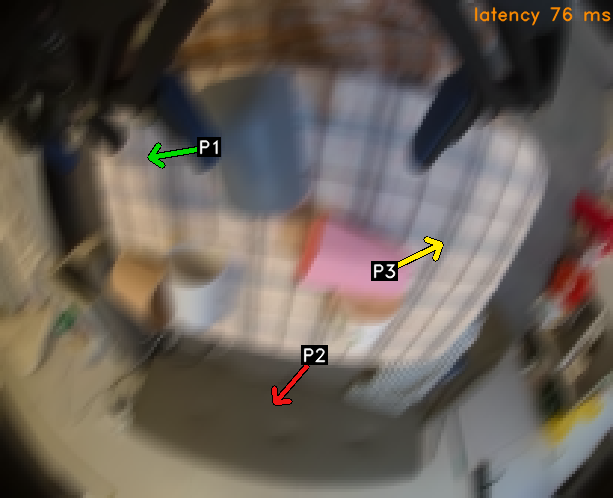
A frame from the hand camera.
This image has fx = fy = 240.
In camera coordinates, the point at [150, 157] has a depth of 20.8 cm.
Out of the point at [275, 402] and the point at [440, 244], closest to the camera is the point at [440, 244].
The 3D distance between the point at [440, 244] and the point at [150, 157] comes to 33.9 cm.
